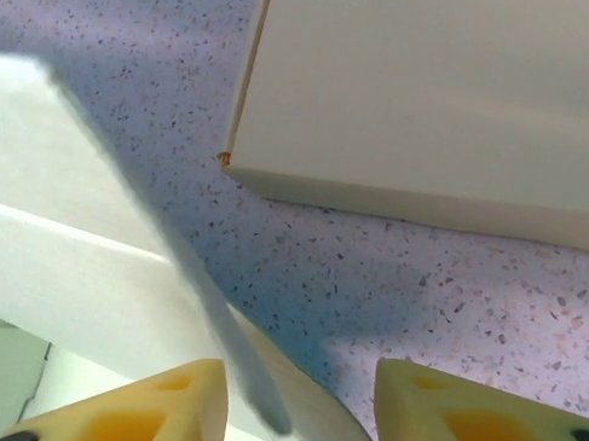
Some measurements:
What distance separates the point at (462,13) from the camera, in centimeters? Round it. 15 centimeters.
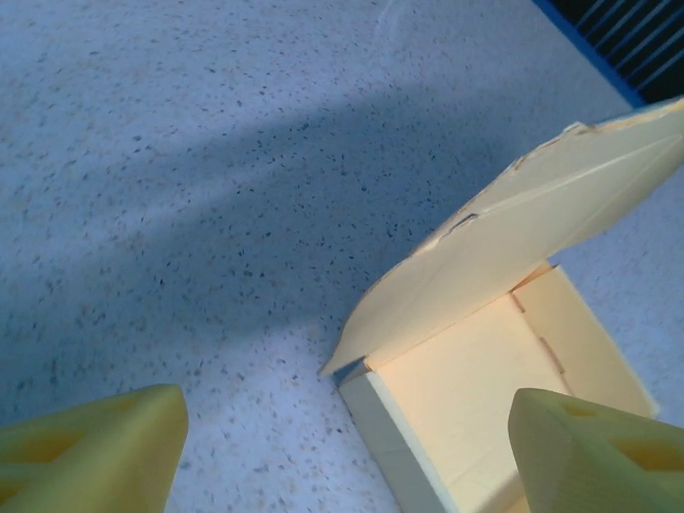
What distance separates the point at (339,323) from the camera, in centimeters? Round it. 24 centimeters.
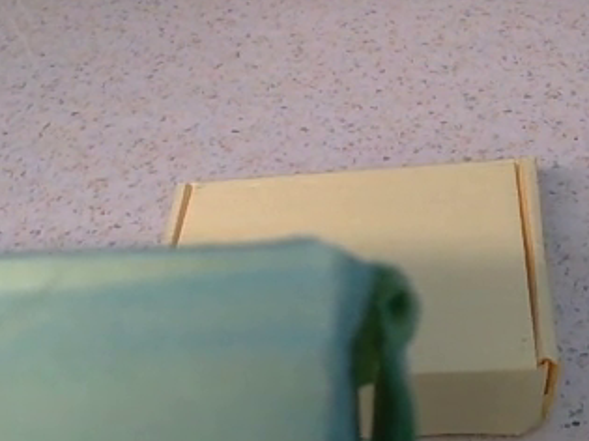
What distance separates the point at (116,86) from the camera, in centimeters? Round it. 47 centimeters.
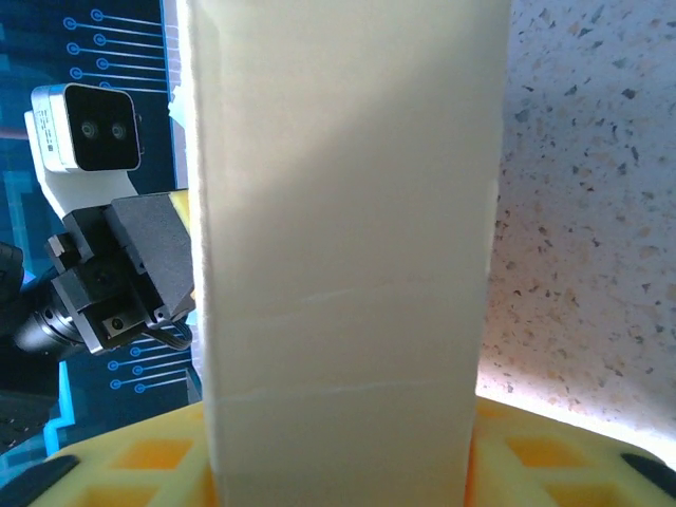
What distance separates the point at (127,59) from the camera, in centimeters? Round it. 69 centimeters.
